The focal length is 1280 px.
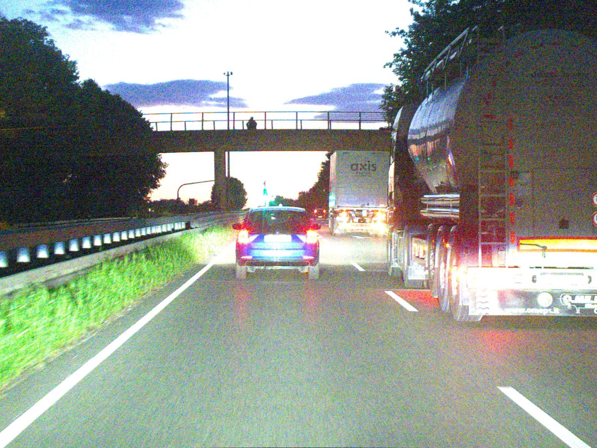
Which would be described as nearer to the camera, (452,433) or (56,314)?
(452,433)

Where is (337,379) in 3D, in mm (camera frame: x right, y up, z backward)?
(334, -1313, -10885)

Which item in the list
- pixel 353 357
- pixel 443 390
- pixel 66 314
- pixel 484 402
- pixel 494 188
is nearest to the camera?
pixel 484 402

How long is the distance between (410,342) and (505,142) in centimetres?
335

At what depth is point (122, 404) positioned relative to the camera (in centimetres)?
941

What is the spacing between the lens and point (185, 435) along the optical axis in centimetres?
831

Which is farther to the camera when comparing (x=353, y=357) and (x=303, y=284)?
(x=303, y=284)

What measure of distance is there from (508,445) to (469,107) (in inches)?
345

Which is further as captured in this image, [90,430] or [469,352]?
[469,352]

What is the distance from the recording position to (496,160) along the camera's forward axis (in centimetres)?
1612

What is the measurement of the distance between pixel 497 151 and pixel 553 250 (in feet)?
4.48

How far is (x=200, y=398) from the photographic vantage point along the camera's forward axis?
32.4 ft

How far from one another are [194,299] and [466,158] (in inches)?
192

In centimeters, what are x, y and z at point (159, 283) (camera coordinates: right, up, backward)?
(-230, -97, -2107)

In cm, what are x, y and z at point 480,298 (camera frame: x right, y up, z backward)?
(218, -88, -1528)

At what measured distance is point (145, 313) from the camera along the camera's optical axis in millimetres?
17015

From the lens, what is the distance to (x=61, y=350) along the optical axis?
40.9 ft

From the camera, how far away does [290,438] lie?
8159 mm

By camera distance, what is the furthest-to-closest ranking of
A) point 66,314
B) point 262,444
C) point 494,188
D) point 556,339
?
point 494,188 → point 556,339 → point 66,314 → point 262,444

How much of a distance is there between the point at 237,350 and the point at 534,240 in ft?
13.9

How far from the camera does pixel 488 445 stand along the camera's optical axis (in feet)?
26.3

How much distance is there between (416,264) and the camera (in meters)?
23.5

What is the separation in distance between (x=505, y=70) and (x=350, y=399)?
22.3 ft
